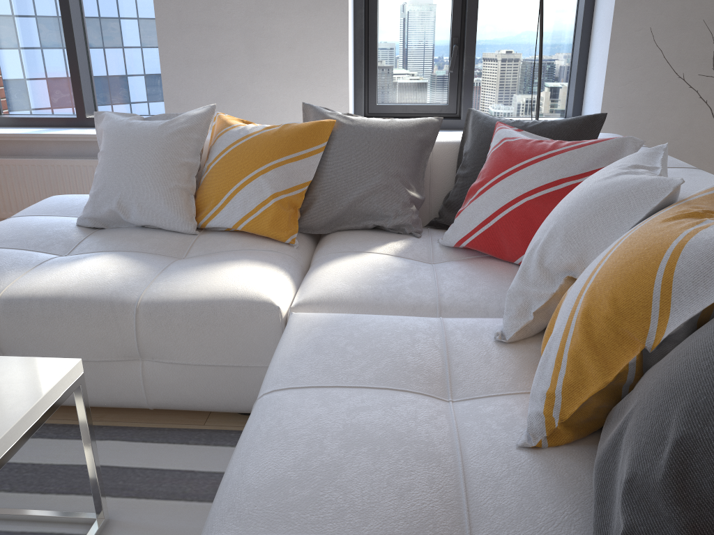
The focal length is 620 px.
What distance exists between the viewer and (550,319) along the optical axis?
127 centimetres

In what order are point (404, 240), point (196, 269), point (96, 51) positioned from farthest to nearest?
point (96, 51)
point (404, 240)
point (196, 269)

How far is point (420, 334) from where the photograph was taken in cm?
145

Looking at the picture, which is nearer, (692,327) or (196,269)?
(692,327)

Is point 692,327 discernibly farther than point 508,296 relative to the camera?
No

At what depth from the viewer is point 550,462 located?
1009mm

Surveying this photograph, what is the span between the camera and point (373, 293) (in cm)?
172

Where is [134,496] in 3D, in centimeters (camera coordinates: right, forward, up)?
(-56, 155, -57)

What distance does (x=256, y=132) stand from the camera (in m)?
2.25

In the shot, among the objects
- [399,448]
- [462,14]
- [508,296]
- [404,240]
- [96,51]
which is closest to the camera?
[399,448]

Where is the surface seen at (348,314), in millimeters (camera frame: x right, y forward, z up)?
(-22, 1584, -121)

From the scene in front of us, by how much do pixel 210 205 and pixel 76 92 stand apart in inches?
79.5

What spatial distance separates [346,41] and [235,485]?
263 cm

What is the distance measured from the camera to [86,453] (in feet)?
4.56

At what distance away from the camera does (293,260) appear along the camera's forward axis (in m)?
2.04

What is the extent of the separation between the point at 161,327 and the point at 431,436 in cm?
92

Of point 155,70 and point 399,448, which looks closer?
point 399,448

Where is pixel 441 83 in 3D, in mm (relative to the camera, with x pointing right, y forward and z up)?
(498, 3637, 1085)

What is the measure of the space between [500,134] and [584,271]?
996mm

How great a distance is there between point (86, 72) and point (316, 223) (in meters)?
2.32

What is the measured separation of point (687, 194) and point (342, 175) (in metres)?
1.12

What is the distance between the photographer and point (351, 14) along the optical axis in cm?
325

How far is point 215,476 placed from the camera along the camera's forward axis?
1.62 metres
